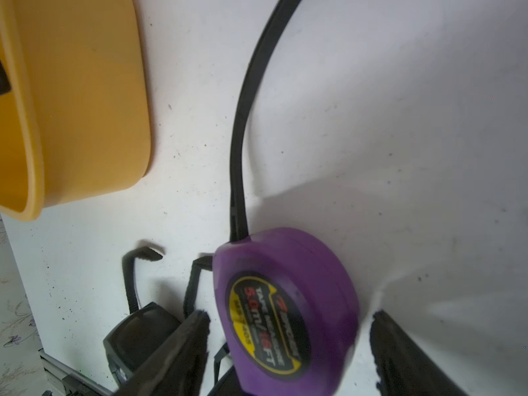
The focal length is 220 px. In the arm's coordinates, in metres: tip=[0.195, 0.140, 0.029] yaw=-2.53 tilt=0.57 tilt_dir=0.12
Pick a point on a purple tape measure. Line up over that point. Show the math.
Purple tape measure: pixel (275, 271)
Going straight down, the gripper lands at: (286, 323)
Offset right in the picture ~ -0.001 m
Offset up in the picture ~ 0.026 m
Picture right, in the arm's axes = (cos(yaw), sin(yaw)) = (cos(-2.53), sin(-2.53)) = (-0.819, -0.574)
Picture up, in the arm's axes = (-sin(yaw), cos(yaw)) = (0.574, -0.819)
Move = offset right * picture right + offset up * picture up = -0.001 * (-0.819, -0.574) + 0.026 * (0.574, -0.819) = (0.016, -0.021) m
New position = tip + move = (0.195, 0.140) + (0.016, -0.021) = (0.211, 0.119) m
Distance to move = sqrt(0.016**2 + (-0.021)**2) = 0.026 m
Lined up to begin with (within 0.02 m)? 0.026 >= 0.02, so no
